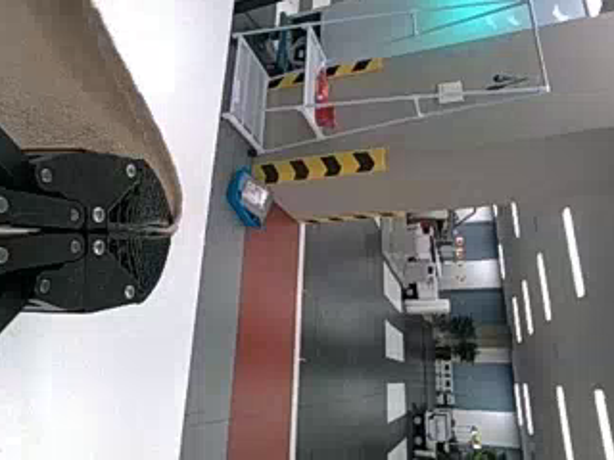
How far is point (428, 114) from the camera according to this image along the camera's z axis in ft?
6.73

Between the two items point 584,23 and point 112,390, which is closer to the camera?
point 112,390

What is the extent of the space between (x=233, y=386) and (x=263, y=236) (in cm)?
91.4

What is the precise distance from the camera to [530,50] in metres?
2.12

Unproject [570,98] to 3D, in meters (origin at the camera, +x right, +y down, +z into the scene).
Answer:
(1.259, -0.628, 1.955)

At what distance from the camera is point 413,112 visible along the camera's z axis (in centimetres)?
223.6

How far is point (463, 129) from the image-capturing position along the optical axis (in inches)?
82.69

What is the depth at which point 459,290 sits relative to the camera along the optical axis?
43.573 feet

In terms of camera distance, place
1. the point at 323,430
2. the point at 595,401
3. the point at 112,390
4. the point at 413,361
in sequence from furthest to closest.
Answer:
1. the point at 413,361
2. the point at 595,401
3. the point at 323,430
4. the point at 112,390

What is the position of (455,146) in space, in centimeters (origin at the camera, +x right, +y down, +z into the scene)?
(75.0, -42.2, 208.8)

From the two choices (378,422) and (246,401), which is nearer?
(246,401)

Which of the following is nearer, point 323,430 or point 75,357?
point 75,357

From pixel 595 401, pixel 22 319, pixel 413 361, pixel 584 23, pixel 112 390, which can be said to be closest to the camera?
pixel 22 319

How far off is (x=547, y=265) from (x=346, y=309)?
16.349 feet

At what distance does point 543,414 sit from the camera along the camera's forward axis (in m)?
8.33

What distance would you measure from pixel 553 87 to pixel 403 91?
734 mm

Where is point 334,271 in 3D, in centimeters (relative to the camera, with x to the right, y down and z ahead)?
(27.0, 39.9, 404.5)

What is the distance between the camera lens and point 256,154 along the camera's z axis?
2488 mm

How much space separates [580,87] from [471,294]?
12.15 metres

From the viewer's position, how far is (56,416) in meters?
0.34

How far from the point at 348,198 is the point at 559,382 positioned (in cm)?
671.4

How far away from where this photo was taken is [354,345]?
4495mm

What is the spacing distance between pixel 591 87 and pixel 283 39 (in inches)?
70.42
